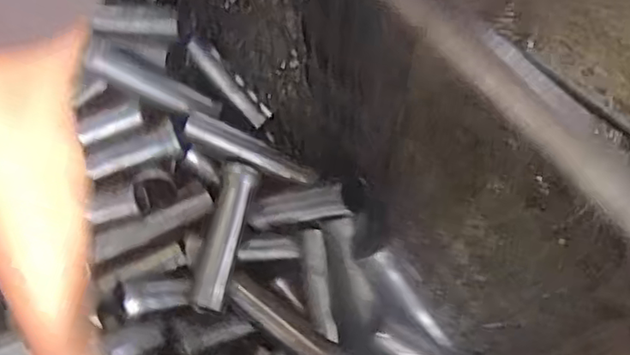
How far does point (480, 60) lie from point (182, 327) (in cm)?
52.2

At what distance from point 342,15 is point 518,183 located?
8.70 inches

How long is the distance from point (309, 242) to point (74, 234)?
38.7 centimetres

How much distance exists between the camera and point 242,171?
2.750 ft

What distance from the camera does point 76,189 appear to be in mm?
455

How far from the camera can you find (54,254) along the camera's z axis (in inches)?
17.78

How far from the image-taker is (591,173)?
1.315ft

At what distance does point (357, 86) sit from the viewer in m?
0.62

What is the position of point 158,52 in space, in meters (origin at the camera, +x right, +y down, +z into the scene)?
(-0.213, -0.169, 0.866)

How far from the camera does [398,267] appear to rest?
0.72 meters

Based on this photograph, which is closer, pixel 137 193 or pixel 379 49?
pixel 379 49

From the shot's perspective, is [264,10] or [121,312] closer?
[264,10]

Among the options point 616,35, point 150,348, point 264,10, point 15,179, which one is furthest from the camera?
point 616,35

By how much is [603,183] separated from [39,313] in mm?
392

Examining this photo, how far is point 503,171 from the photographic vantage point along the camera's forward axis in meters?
0.59

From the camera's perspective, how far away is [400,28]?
1.815ft

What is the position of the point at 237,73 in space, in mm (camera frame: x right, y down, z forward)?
(-108, -146, 898)

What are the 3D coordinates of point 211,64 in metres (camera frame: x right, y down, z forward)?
(-0.146, -0.158, 0.897)

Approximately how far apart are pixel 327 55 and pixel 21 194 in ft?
1.04

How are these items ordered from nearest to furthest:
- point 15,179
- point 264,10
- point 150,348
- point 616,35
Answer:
point 15,179 → point 264,10 → point 150,348 → point 616,35

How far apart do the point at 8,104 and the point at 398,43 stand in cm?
32.0

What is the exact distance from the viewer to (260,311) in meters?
0.79

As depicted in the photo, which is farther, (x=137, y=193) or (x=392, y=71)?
(x=137, y=193)
